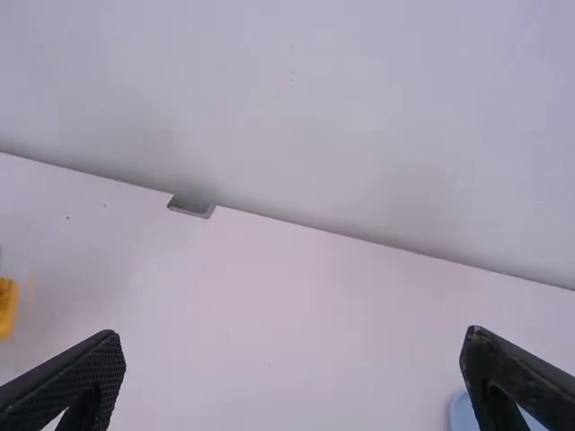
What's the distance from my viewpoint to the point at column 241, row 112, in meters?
0.429 meters

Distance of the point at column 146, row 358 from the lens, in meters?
0.349 meters

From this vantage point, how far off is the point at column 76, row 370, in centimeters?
7.6 centimeters

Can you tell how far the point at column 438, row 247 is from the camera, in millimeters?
500 millimeters

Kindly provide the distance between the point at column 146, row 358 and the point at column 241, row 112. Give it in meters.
0.293 meters

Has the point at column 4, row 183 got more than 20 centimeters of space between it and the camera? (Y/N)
Y

